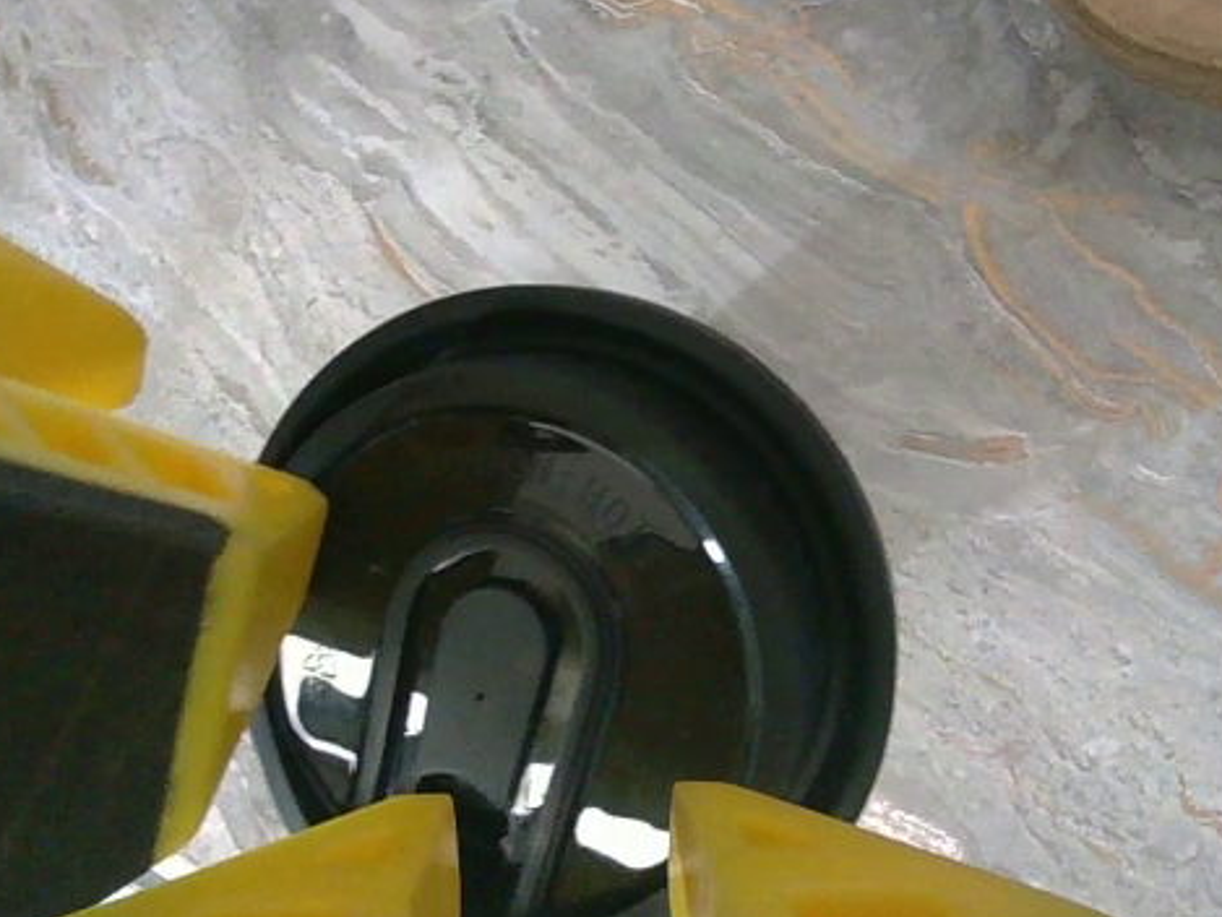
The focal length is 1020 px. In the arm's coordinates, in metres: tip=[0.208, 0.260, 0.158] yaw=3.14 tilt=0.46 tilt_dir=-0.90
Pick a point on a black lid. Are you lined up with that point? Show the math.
Black lid: at (577, 610)
Spot straight below the gripper: (613, 763)
Gap right in the image ≈ -0.003 m
Gap up in the image ≈ 0.017 m
Image right, in the arm's axes = (cos(yaw), sin(yaw)) = (cos(3.14), sin(3.14)) = (-1.000, 0.002)
Image up, in the arm's axes = (-sin(yaw), cos(yaw)) = (-0.002, -1.000)
Move = gap right × image right + gap up × image up = -0.003 × (-1.000, 0.002) + 0.017 × (-0.002, -1.000) = (0.003, -0.017) m
New position = tip + move = (0.208, 0.260) + (0.003, -0.017) = (0.211, 0.243) m
Length of the move = √(0.003² + (-0.017)²) = 0.017 m
Lined up (within 0.02 m)? 0.017 < 0.02, so yes
